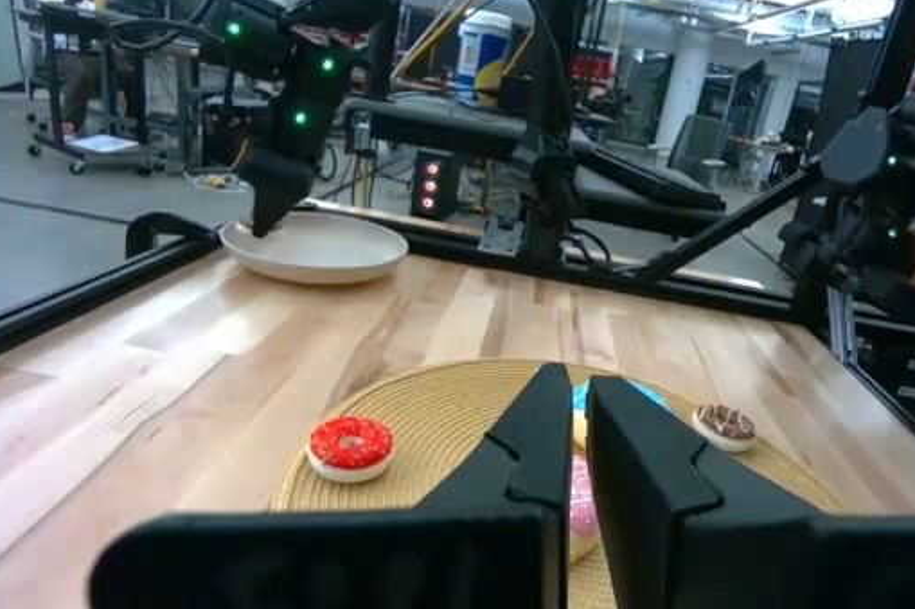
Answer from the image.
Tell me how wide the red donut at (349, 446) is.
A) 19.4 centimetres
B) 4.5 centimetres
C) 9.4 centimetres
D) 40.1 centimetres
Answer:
B)
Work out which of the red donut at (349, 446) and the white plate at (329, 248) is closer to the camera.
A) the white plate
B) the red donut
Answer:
B)
